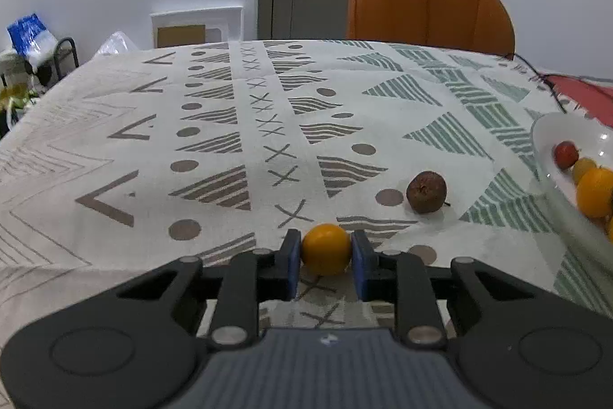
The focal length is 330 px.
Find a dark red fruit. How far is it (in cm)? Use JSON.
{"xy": [566, 155], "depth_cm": 23.1}
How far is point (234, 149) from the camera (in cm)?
22.1
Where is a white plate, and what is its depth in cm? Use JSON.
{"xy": [601, 143], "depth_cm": 24.8}
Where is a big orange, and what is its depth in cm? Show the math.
Position in the image: (327, 244)
Edge pixels: (326, 224), (326, 275)
Span in the image = 275 - 224 = 51 px
Real span ~ 2.2 cm
Distance from the camera = focal length * real span / span in the image = 330 * 2.2 / 51 = 14.2 cm
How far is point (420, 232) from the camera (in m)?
0.183
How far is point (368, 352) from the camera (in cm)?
5.5
